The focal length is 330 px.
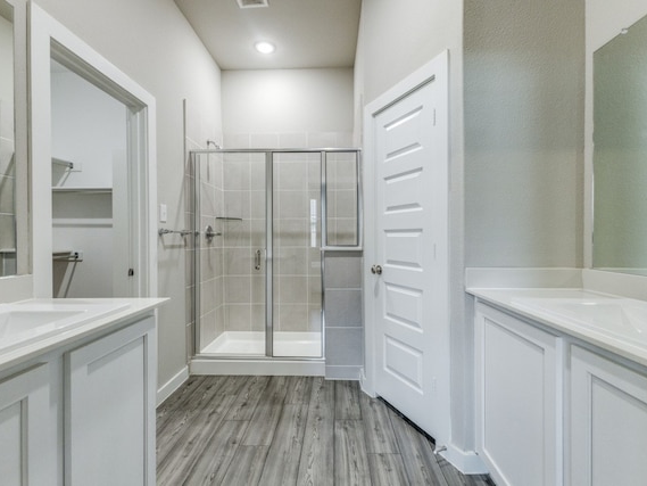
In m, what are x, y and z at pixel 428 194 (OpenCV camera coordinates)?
(0.57, -0.27, 1.79)

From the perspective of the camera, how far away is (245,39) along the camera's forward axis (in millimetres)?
2992

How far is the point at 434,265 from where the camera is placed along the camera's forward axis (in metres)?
1.76

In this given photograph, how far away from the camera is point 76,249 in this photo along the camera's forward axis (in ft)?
8.98

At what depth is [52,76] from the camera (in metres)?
2.78

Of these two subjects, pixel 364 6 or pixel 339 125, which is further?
pixel 339 125

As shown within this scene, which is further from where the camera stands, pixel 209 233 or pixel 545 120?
pixel 209 233

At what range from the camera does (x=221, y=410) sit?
2.15 m

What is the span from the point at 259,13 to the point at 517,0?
1.93 meters

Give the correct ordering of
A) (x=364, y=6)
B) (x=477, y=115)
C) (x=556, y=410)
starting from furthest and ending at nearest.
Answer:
1. (x=364, y=6)
2. (x=477, y=115)
3. (x=556, y=410)

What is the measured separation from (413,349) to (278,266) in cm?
162

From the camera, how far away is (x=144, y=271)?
6.78 feet

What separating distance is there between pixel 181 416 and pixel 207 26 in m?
3.03

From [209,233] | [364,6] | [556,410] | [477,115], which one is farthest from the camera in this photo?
[209,233]

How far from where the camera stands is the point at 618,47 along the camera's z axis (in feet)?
4.74

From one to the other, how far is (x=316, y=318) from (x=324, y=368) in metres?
0.66

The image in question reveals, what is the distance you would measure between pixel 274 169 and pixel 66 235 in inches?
72.8

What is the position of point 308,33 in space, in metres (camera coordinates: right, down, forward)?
(-0.13, -1.86, 2.92)

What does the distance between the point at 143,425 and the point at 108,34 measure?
1915mm

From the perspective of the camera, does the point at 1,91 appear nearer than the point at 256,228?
Yes

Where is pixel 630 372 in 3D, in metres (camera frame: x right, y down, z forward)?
(0.71, 0.30, 0.76)

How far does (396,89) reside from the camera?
2.02 meters

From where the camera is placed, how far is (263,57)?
10.9 feet
